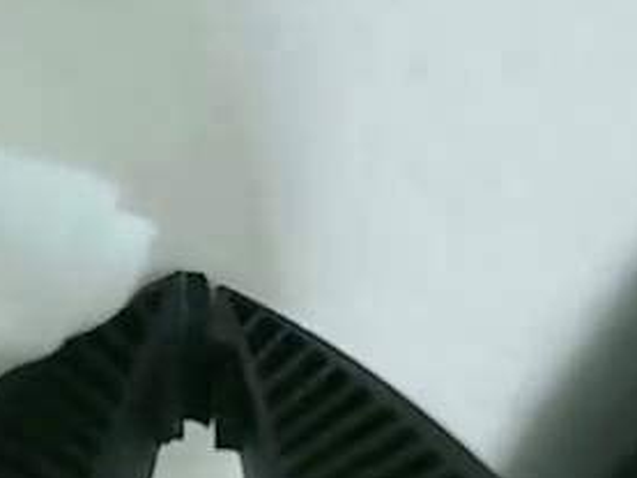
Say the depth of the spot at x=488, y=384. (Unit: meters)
Looks like 0.125 m.
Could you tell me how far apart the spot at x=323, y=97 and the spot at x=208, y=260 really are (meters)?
About 0.023 m apart.
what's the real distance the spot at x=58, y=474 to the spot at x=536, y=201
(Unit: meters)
Roughly 0.060 m in a straight line.
